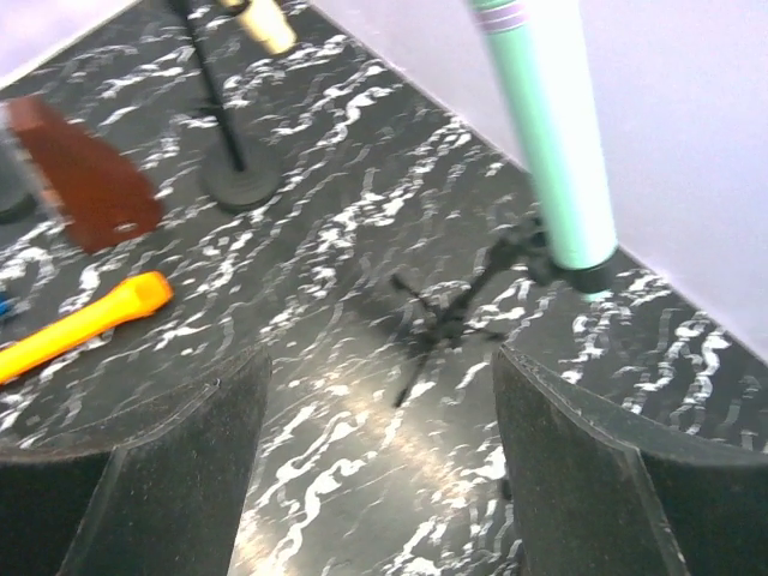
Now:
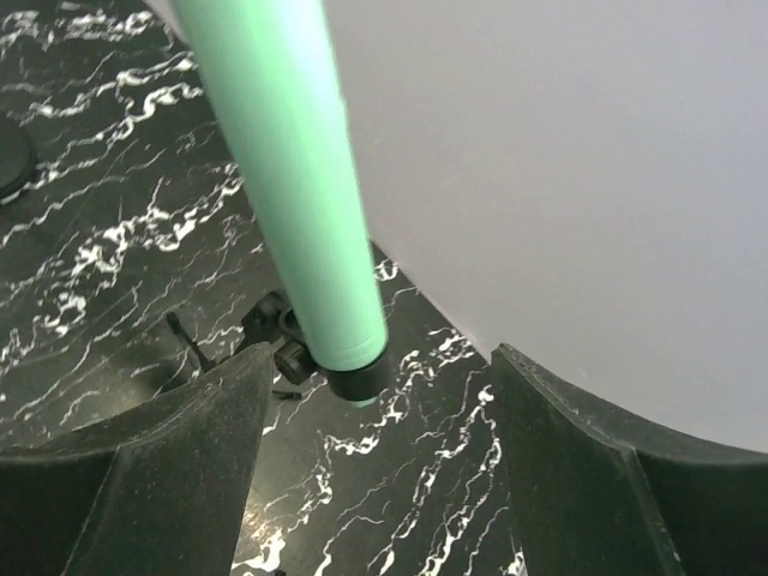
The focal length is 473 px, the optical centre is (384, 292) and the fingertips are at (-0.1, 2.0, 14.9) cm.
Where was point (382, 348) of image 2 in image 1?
[611, 248]
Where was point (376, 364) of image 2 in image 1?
[605, 264]
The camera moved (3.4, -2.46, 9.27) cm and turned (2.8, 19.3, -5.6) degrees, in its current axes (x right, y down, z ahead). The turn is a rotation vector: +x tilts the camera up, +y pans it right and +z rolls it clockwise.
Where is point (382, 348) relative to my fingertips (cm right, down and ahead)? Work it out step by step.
In image 1: (611, 248)
Lens distortion: small
Without the rotation = (611, 248) rotated by (-2.8, -19.3, 5.6) degrees = (438, 287)
Disparity in y = 287 - 348 = -61 px
Pixels from centre = 287 - 292 = -5 px
Depth = (focal length * move down - pixels from centre * move ahead) / disparity = (473 * (-2.46) - (-5) * 9.27) / (-61) = (-1163.58 - (-46.35)) / (-61) = -1117.23 / (-61) = 18.3 cm
Right of the camera = (x - centre x) * depth / focal length = (382 - 384) * 18.3 / 473 = -0.1 cm
Down from the camera = (y - centre y) * depth / focal length = (348 - 292) * 18.3 / 473 = 2.2 cm
From the fingertips = (right, down, depth) - fingertips = (-0.1, 2.2, 18.3) - (-0.1, 2.0, 14.9) = (0.0, 0.2, 3.4) cm
Between the fingers? no
